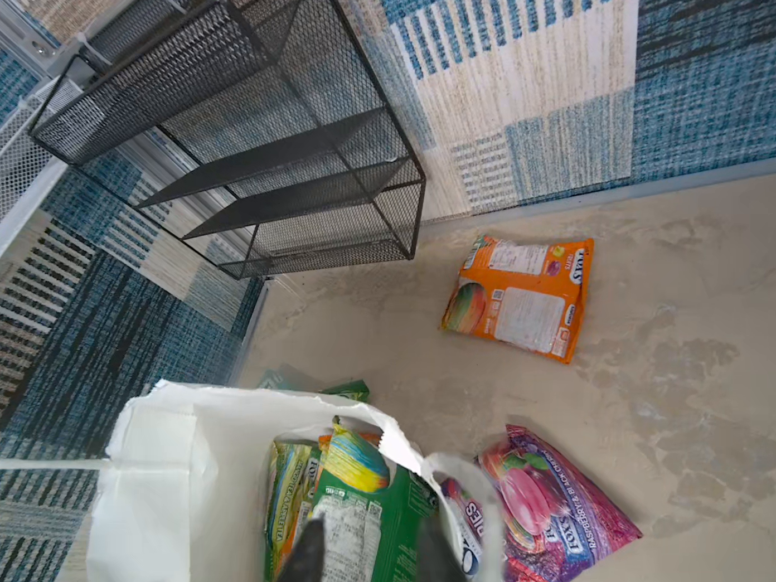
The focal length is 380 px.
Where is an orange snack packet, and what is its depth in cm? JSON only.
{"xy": [518, 296], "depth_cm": 42.4}
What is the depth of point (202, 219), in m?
0.690
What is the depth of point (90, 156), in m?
0.418
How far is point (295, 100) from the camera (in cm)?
48.2
